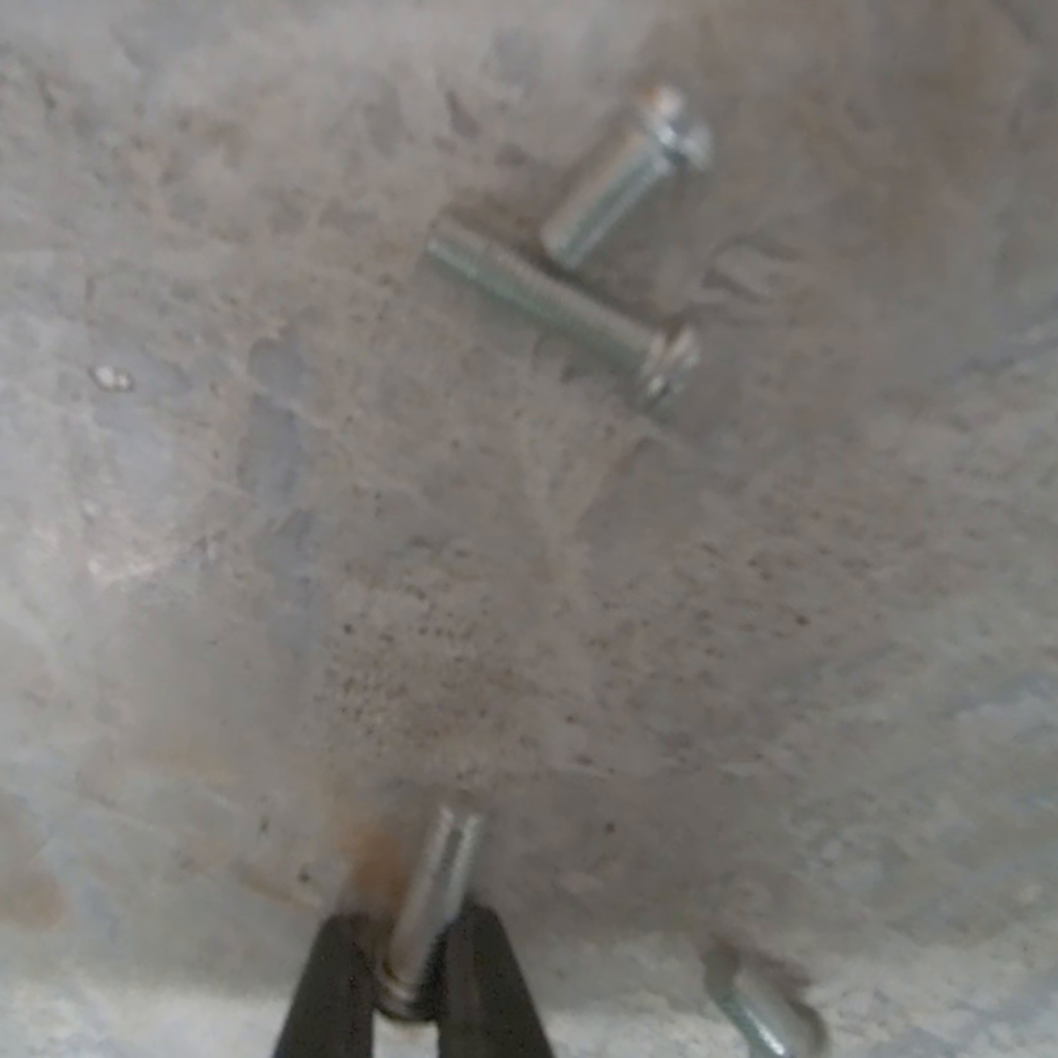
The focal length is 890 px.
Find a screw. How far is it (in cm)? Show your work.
Position in the image: (656, 351)
Edges: (446, 213), (684, 378)
Apparent size = sqrt((684 - 446)**2 + (378 - 213)**2) = 290 px
Actual size ~ 2.3 cm
Depth = focal length * actual size / apparent size = 890 * 2.3 / 290 = 7.1 cm
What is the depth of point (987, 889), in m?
0.091
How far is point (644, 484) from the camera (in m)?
0.078
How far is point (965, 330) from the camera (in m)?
0.072
